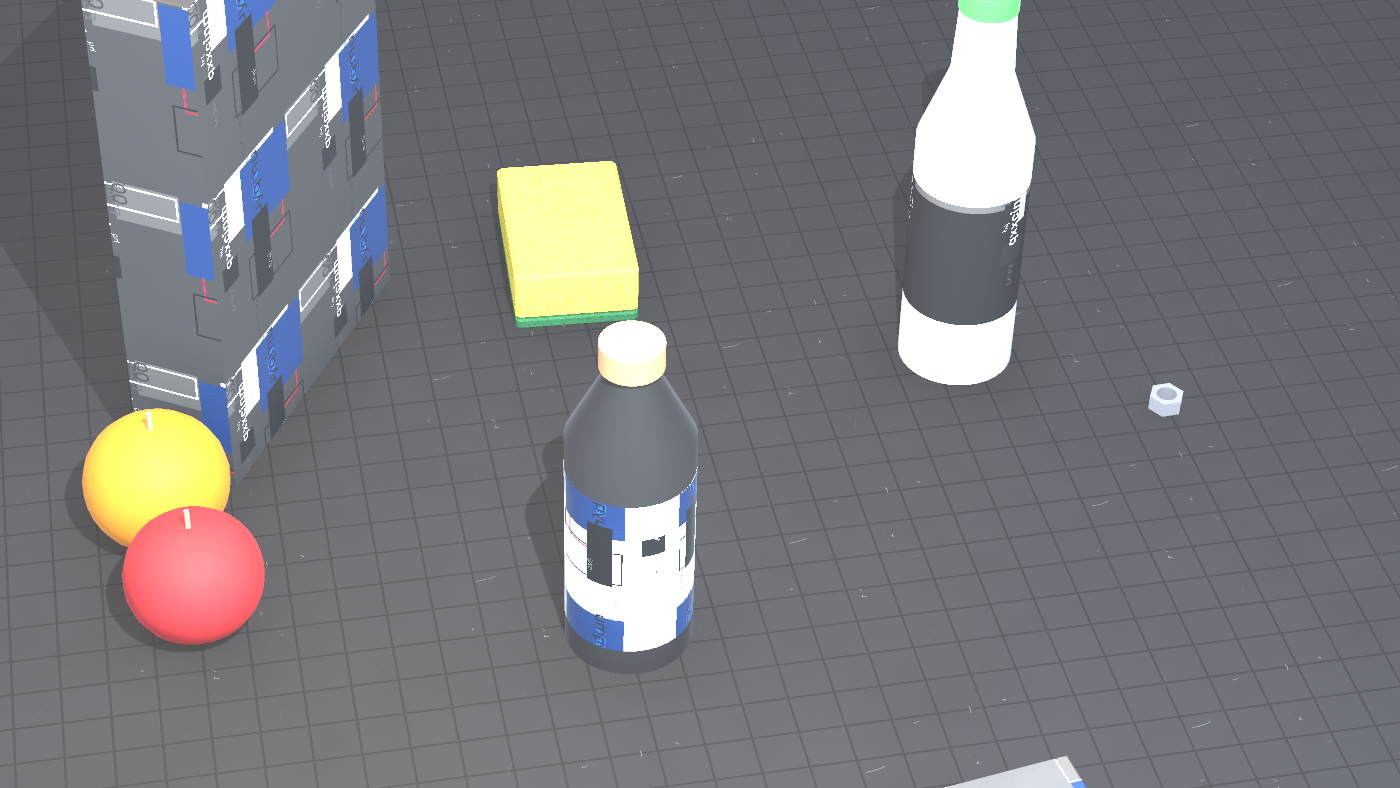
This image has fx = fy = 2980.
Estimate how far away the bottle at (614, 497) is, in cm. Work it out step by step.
Actual size ≈ 5.9 cm
Endpoints: (564, 497), (696, 497)
Size in pixels = 696 - 564 = 132 px
Depth = focal length * actual size / size in pixels = 2980 * 5.9 / 132 = 133.2 cm
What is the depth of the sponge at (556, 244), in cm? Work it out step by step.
Actual size ≈ 6.8 cm
Endpoints: (503, 248), (631, 239)
Size in pixels = sqrt((631 - 503)^2 + (248 - 239)^2) = 128 px
Depth = focal length * actual size / size in pixels = 2980 * 6.8 / 128 = 158.3 cm
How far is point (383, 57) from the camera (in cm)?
178.6
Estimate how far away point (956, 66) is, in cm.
146.2
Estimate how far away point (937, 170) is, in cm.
148.3
